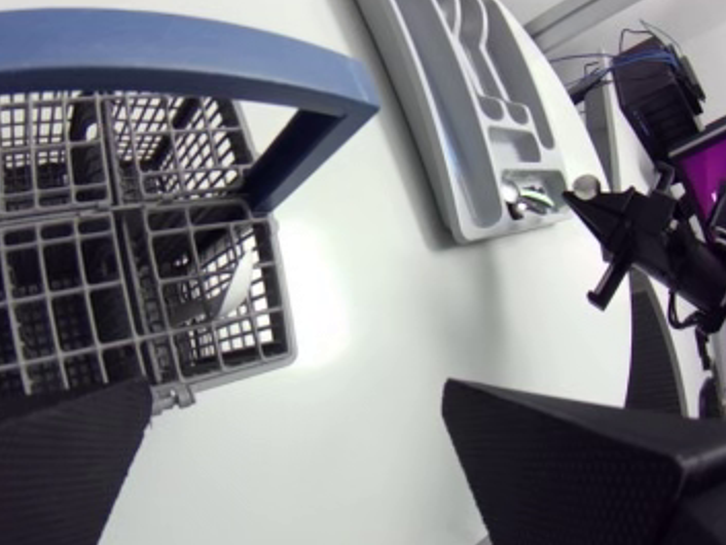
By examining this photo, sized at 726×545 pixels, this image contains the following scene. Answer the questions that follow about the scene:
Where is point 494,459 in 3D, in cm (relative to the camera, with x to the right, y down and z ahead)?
(2.8, 3.7, 8.7)

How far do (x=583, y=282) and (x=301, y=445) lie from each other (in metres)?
0.51

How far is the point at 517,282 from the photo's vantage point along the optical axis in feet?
1.73

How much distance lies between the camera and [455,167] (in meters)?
0.49

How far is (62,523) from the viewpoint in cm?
5.8

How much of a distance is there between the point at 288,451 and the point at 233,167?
0.20 metres

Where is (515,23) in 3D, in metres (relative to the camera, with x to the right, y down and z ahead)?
(0.311, -0.477, 0.783)

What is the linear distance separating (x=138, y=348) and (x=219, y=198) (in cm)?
7.0

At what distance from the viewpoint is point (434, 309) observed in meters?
0.43

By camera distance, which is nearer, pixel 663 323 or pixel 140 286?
pixel 140 286

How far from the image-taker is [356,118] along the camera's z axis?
13.0 centimetres

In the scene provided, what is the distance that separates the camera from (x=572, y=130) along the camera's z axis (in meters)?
0.79

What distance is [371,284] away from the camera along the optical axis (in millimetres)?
385

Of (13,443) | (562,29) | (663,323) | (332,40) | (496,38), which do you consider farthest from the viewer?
(663,323)

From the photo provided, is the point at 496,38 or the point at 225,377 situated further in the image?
the point at 496,38

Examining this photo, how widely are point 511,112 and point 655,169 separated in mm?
970

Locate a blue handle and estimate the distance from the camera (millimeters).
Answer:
(11,52), 56 millimeters

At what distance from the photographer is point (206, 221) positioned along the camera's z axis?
0.19m
